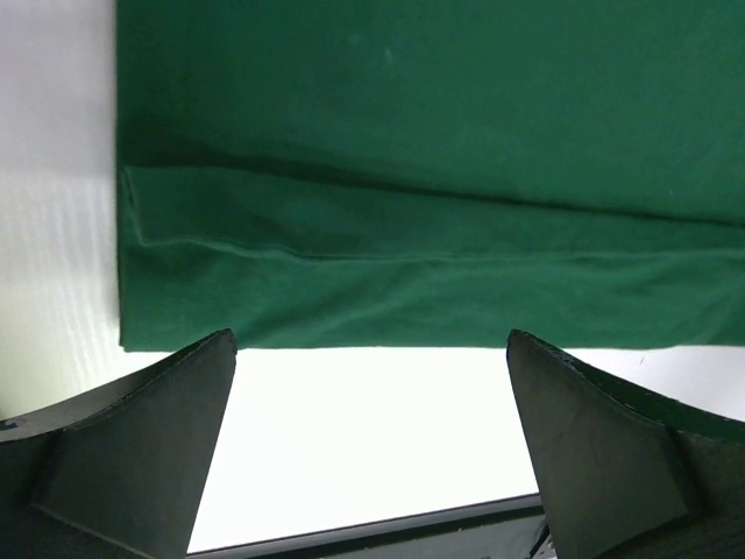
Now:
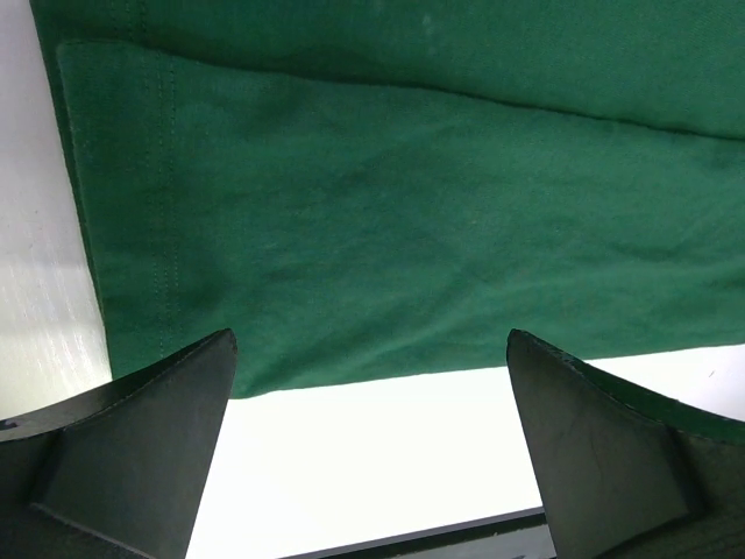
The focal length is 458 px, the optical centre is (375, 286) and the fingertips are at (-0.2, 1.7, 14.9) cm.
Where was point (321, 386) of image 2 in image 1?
[293, 348]
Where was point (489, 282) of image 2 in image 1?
[435, 266]
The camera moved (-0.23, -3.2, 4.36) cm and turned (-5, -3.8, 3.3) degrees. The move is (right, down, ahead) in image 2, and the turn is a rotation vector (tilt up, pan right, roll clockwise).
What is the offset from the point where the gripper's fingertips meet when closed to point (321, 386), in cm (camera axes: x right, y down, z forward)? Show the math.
In image 1: (293, 348)
Lens distortion: small
Without the rotation = (293, 348) rotated by (5, 3.8, -3.3) degrees = (327, 311)
Parallax in y = 311 - 386 = -75 px
Pixels from centre = 311 - 286 = 25 px
Depth = (focal length · move down - pixels from centre · move ahead) / parallax = (458 · (-3.2) - 25 · 4.36) / (-75) = (-1465.6 - 109) / (-75) = -1574.6 / (-75) = 21.0 cm
Right of the camera = (x - centre x) · depth / focal length = (321 - 375) · 21.0 / 458 = -2.5 cm
Down from the camera = (y - centre y) · depth / focal length = (386 - 286) · 21.0 / 458 = 4.6 cm
Offset = (right, down, depth) - fingertips = (-2.5, 4.6, 21.0) - (-0.2, 1.7, 14.9) = (-2.3, 2.9, 6.1) cm
If I closed now, would that point be between the fingertips? no
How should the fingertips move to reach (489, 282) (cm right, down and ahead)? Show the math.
In image 1: (435, 266)
Lens distortion: small
Without the rotation = (435, 266) rotated by (5, 3.8, -3.3) degrees = (464, 221)
Parallax in y = 221 - 282 = -61 px
Pixels from centre = 221 - 286 = -65 px
Depth = (focal length · move down - pixels from centre · move ahead) / parallax = (458 · (-3.2) - (-65) · 4.36) / (-61) = (-1465.6 - (-283.4)) / (-61) = -1182.2 / (-61) = 19.4 cm
Right of the camera = (x - centre x) · depth / focal length = (489 - 375) · 19.4 / 458 = 4.8 cm
Down from the camera = (y - centre y) · depth / focal length = (282 - 286) · 19.4 / 458 = -0.2 cm
Offset = (right, down, depth) - fingertips = (4.8, -0.2, 19.4) - (-0.2, 1.7, 14.9) = (5.0, -1.9, 4.5) cm
If I closed now, would that point be between the fingertips? no
